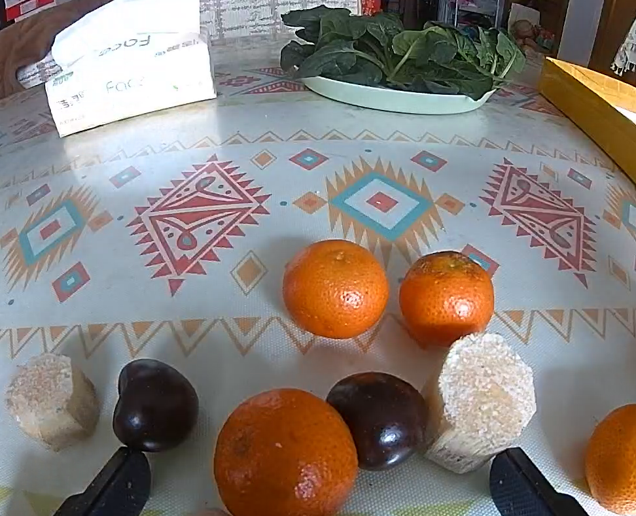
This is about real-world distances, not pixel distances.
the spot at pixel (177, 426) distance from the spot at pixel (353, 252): 8 centimetres.
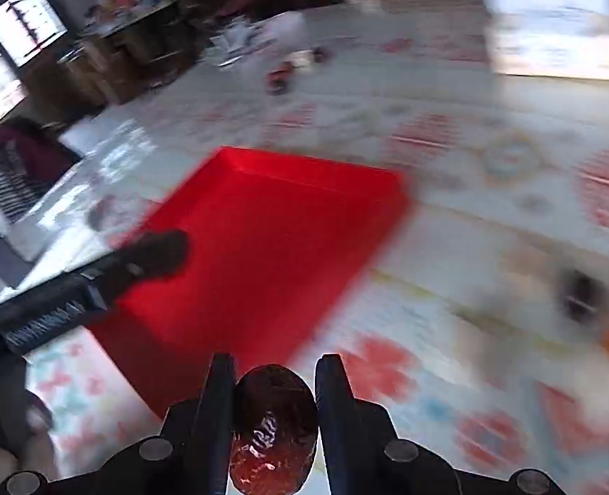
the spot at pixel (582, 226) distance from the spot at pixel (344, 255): 16 centimetres.
